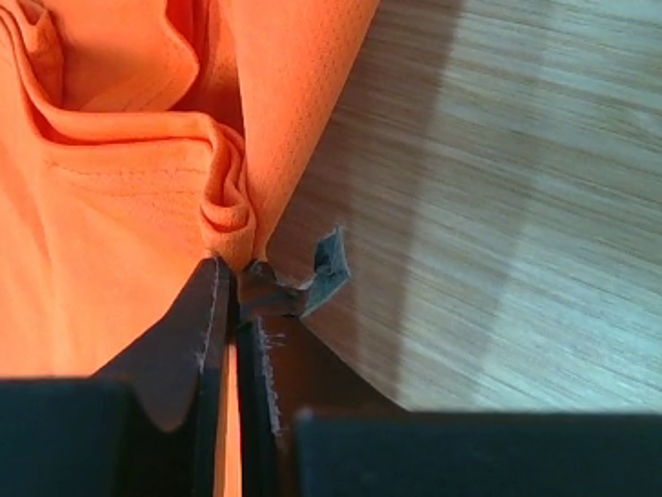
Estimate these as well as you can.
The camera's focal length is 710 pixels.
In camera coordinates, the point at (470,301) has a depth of 18 centimeters.
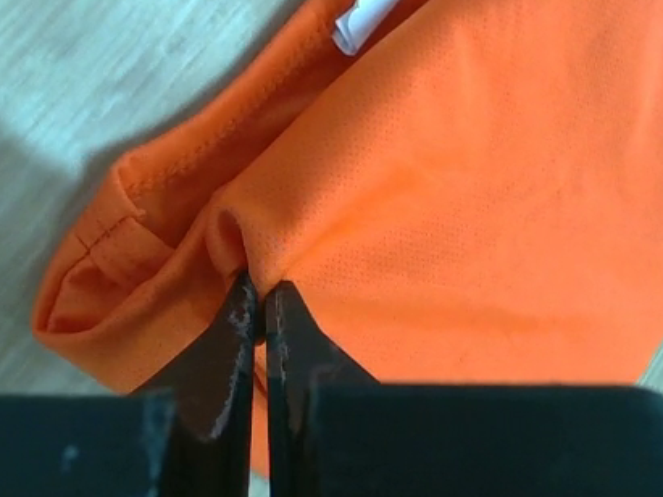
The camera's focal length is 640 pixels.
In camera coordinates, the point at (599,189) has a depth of 22 centimeters.
